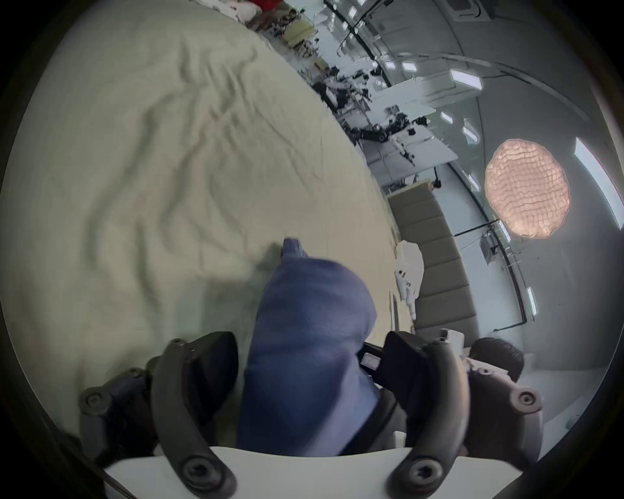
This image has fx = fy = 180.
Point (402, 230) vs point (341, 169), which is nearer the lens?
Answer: Point (341, 169)
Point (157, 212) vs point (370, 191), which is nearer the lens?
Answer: Point (157, 212)
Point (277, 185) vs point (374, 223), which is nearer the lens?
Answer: Point (277, 185)
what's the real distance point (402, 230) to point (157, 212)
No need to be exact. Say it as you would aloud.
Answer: One hundred twenty-five centimetres
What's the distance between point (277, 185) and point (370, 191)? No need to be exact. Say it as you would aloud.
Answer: Sixty-eight centimetres
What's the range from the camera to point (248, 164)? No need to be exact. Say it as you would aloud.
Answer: Seventeen centimetres
